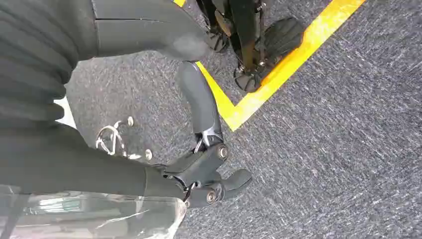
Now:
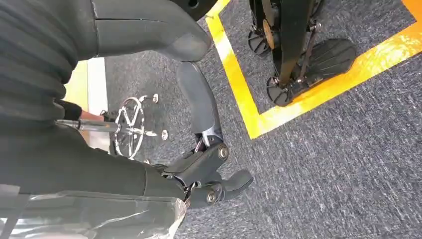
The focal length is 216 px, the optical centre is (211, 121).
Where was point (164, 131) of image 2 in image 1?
[148, 150]
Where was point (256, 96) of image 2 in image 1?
[227, 90]
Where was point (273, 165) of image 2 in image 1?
[261, 149]
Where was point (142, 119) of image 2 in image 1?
[122, 145]
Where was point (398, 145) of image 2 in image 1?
[360, 95]
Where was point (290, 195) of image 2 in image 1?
[284, 171]
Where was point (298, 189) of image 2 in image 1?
[289, 163]
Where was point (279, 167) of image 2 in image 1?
[266, 149]
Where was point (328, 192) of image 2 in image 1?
[316, 157]
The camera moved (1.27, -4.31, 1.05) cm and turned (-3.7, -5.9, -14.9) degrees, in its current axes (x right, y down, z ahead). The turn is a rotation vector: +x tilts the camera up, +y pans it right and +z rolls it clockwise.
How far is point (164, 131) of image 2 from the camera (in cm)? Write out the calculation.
Match in image 1: (148, 150)
Lens distortion: small
Without the rotation = (148, 150) rotated by (3.7, 5.9, 14.9) degrees = (168, 122)
Disparity in y = 122 - 131 = -9 px, too small to triangulate
Depth: about 102.3 cm
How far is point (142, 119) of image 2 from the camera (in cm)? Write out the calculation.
Match in image 1: (122, 145)
Lens distortion: small
Without the rotation = (122, 145) rotated by (3.7, 5.9, 14.9) degrees = (146, 111)
Disparity in y = 111 - 119 = -8 px, too small to triangulate
Depth: about 114.4 cm
